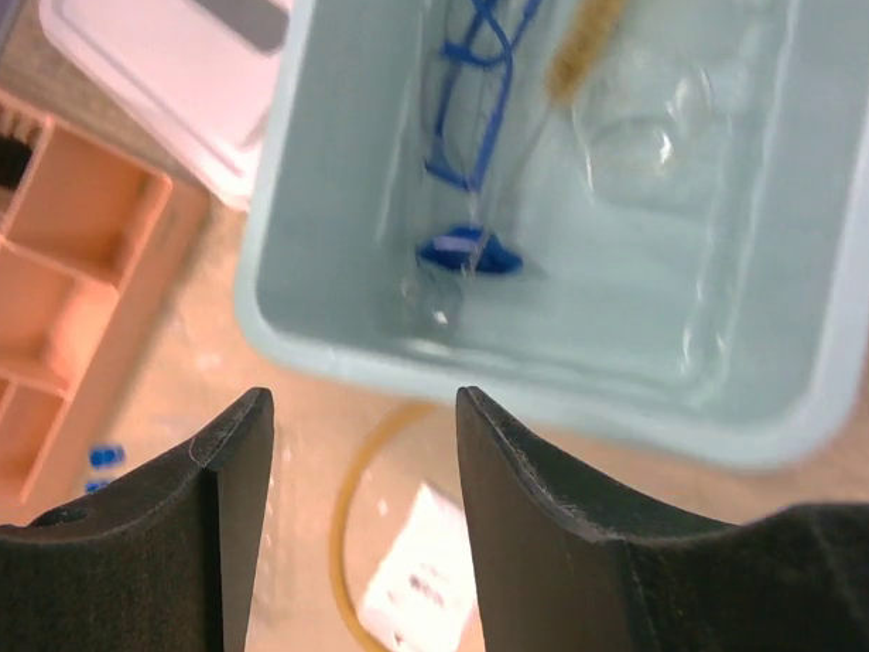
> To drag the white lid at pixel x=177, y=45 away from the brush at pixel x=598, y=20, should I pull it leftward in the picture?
yes
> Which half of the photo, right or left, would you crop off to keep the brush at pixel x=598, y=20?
left
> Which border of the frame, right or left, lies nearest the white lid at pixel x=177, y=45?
left
